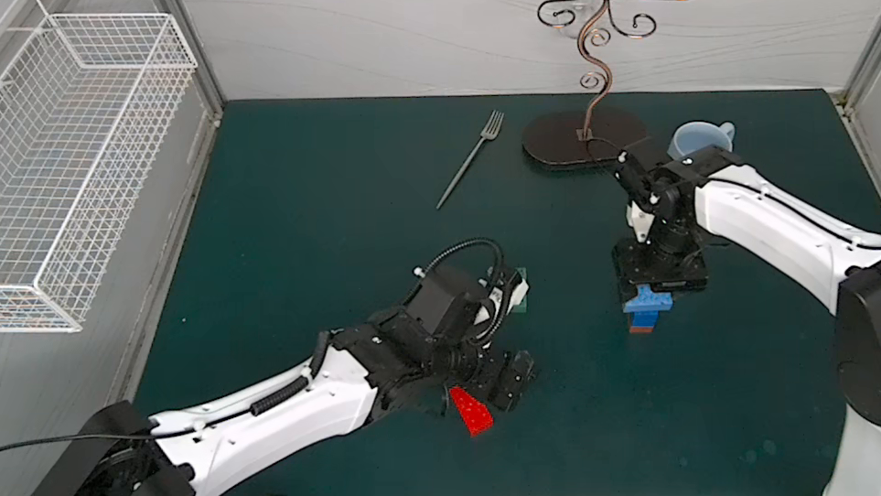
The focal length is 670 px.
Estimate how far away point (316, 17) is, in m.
1.137
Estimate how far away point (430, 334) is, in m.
0.652
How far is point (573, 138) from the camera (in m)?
1.168
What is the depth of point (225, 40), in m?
1.179
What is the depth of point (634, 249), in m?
0.832
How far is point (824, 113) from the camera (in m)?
1.245
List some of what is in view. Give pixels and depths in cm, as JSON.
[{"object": "red long lego brick", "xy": [478, 417], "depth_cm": 85.6}, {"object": "silver metal fork", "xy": [496, 120], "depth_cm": 119.0}, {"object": "brown metal mug tree", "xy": [571, 138], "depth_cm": 116.9}]
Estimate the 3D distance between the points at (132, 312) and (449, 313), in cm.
61.7
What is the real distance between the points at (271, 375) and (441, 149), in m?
0.650
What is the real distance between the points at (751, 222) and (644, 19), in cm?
36.0
